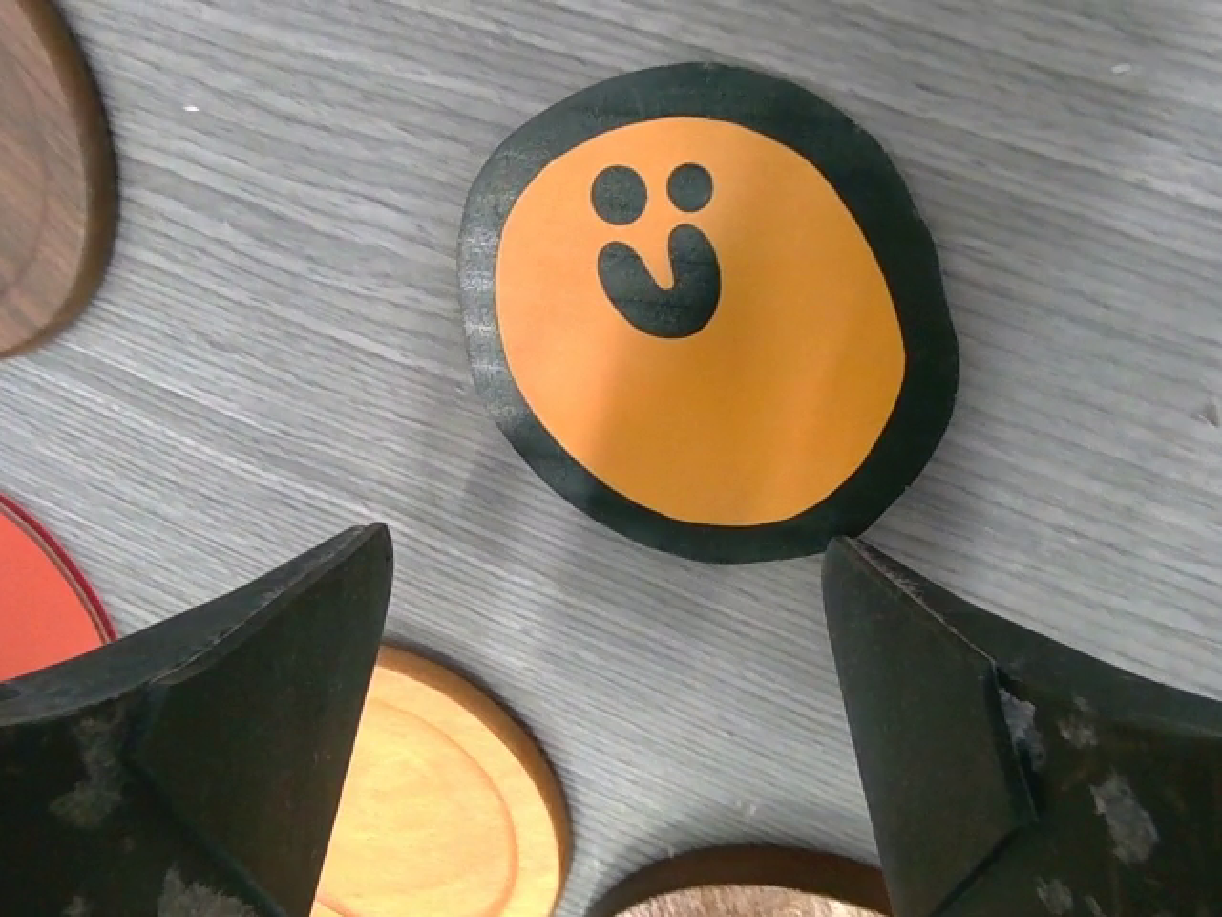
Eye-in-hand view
Prompt: Which is the more distant of the black-and-orange coaster at <699, 316> and the orange coaster at <451, 803>? Answer in JSON.
Response: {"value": "orange coaster"}

Prompt: Give me the width of the black-and-orange coaster at <699, 316>, please. (Unit: cm) Answer in JSON.
Response: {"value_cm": 8}

